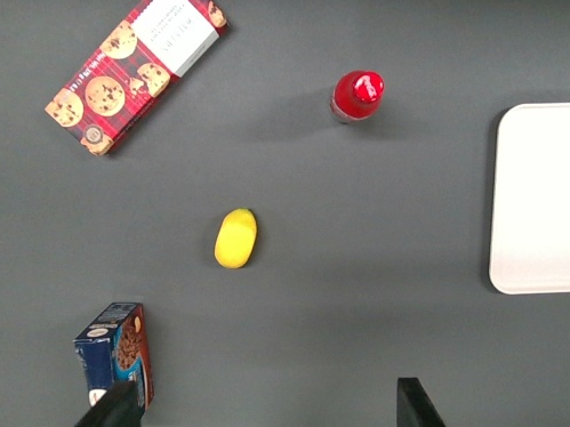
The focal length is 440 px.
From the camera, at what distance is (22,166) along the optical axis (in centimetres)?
60.9

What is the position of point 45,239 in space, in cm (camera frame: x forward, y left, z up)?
(62.5, 33.6, -3.6)

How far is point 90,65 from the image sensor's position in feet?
1.810

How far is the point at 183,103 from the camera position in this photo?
1.952 feet

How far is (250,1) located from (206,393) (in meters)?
0.555

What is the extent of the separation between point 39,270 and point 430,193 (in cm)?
56.1

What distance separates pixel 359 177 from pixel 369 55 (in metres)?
0.159

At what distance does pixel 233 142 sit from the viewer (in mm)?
603

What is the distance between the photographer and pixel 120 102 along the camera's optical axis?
55.9 centimetres

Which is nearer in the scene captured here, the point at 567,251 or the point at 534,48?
the point at 534,48

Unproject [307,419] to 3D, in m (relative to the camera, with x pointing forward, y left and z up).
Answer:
(0.670, -0.035, -0.321)

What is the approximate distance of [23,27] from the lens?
58.1cm

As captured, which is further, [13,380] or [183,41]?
[13,380]

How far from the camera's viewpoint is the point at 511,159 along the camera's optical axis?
0.601 metres

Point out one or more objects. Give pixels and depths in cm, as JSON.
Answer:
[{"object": "cookie box", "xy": [112, 352], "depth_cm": 52.8}]

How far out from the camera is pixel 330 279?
633 mm

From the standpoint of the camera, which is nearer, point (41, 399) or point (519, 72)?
point (519, 72)

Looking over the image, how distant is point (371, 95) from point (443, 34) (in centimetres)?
23.8
